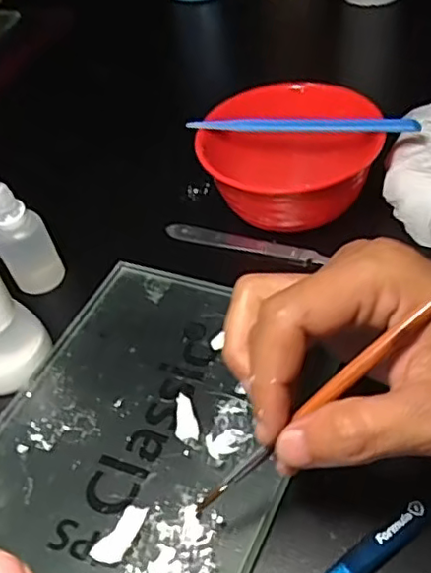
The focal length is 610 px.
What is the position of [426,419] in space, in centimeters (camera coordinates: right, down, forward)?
(7.1, 4.5, 19.5)

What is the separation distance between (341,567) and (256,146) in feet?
0.893

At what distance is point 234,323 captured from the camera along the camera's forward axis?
0.832ft

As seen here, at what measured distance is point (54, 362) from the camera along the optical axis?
33.4cm

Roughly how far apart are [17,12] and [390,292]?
0.582m

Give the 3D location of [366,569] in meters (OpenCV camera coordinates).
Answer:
(0.062, 0.116, 0.231)

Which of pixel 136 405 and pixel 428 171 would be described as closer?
pixel 136 405

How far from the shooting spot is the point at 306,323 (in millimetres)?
208

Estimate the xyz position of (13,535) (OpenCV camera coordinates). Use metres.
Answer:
(-0.091, 0.114, 0.268)

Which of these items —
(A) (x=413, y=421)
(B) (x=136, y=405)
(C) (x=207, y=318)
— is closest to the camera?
(A) (x=413, y=421)

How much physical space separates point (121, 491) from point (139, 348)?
3.46 inches

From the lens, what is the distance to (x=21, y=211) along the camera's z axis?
36.0cm

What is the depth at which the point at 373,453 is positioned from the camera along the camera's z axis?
0.644 ft

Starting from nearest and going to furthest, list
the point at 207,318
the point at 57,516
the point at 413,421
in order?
the point at 413,421, the point at 57,516, the point at 207,318

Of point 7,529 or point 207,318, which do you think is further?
point 207,318

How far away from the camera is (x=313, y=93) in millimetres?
414

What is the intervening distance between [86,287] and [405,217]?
484 millimetres

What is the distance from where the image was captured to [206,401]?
0.991 ft

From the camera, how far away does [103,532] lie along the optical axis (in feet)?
0.858

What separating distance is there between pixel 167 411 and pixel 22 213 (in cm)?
14.3

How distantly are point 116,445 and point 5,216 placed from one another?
148mm

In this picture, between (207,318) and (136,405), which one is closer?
(136,405)

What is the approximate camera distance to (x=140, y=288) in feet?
1.216
